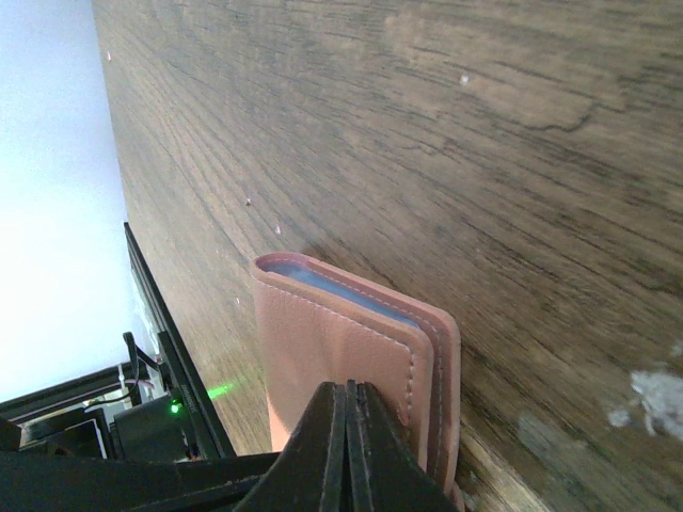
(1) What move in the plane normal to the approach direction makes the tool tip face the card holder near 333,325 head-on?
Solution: left 3 mm and up 15 mm
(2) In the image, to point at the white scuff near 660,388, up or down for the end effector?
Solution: up
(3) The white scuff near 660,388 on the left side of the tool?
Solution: no
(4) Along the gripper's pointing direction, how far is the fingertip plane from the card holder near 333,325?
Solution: roughly 10 mm
